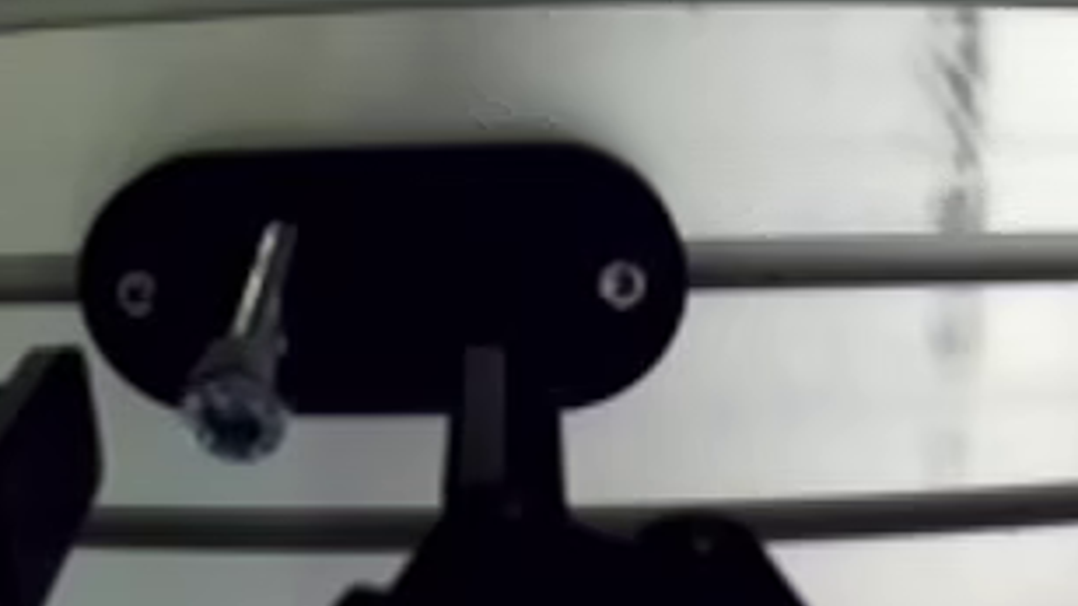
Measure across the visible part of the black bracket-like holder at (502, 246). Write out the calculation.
True size ≈ 10.4 cm
Edges: (78, 289), (683, 272)
Size in pixels = sqrt((683 - 78)^2 + (289 - 272)^2) = 605 px
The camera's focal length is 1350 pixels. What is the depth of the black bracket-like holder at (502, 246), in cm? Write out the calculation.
Distance from the camera = focal length * true size / size in pixels = 1350 * 10.4 / 605 = 23.2 cm
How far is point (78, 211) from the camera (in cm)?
23.2
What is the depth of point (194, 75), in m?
0.225
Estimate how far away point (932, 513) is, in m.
0.248
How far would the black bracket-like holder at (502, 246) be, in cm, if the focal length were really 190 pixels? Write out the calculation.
Distance from the camera = focal length * true size / size in pixels = 190 * 10.4 / 605 = 3.3 cm
